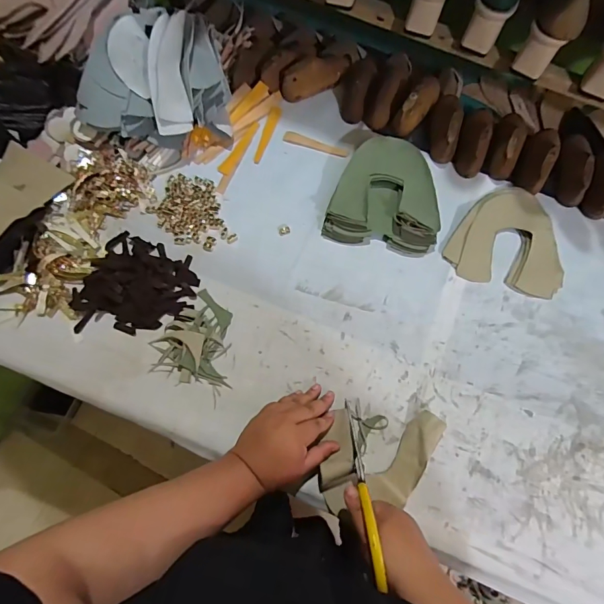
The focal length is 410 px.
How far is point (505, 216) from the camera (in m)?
0.625
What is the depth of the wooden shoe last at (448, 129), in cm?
67.8
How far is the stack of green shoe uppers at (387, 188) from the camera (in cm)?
63.9
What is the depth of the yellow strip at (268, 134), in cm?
69.8
